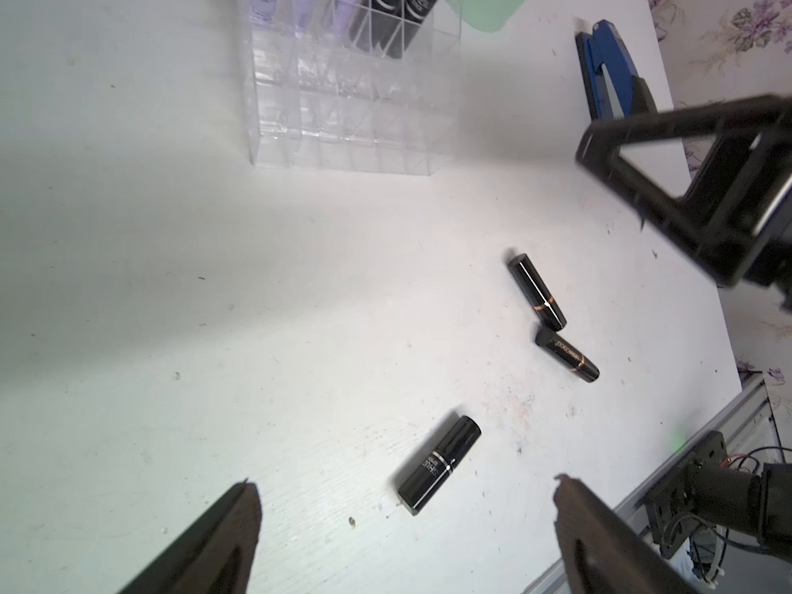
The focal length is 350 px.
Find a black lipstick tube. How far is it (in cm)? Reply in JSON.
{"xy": [432, 473], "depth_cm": 25.2}
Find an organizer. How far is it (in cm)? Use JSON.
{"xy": [372, 123], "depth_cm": 28.3}
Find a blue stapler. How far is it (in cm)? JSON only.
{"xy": [619, 97], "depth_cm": 42.4}
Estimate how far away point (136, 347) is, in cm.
19.3
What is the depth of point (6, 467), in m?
0.16
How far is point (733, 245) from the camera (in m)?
0.13
